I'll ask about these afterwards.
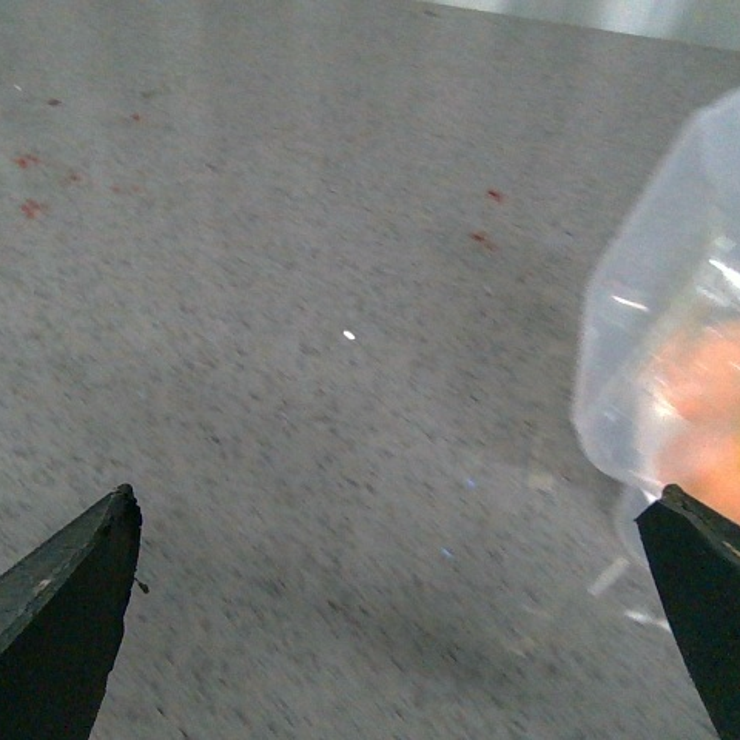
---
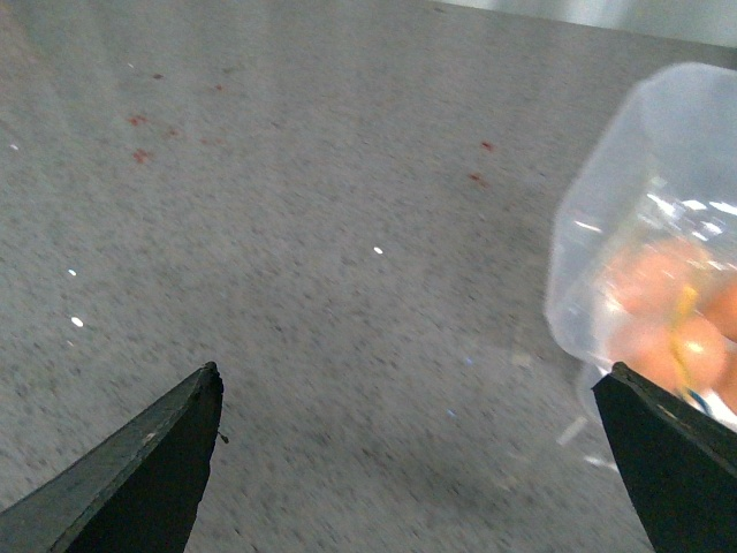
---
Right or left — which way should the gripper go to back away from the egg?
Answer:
left
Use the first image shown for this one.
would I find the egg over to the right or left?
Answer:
right
